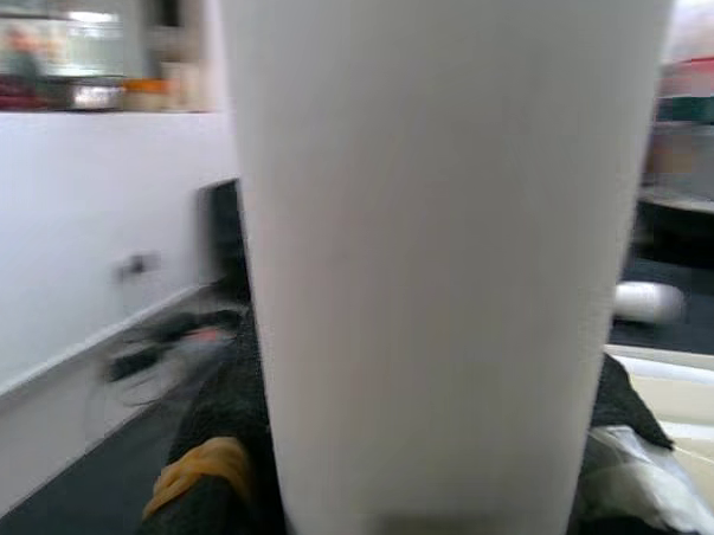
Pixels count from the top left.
From this vantage point, how far off is the spot at (244, 395)? [centimeters] No need to be exact. -> 7
From this vantage point, how far off is the spot at (272, 123)? [centimeters] No need to be exact. -> 4
From this vantage point, how far off is the spot at (433, 276)? [centimeters] No need to be exact. -> 4
From this vantage point, how far off is the spot at (405, 32)? [centimeters] No need to be exact. -> 4
From this vantage point, how far off is the spot at (303, 50)? [centimeters] No need to be exact. -> 4
From this vantage point, how far off is the spot at (656, 439)? [centimeters] No need to be exact. -> 6
how far is the spot at (272, 123) from the spot at (656, 439) in real life
[centimeters] No need to be exact. -> 6
distance camera the spot at (430, 315)
[centimeters] No need to be exact. -> 4
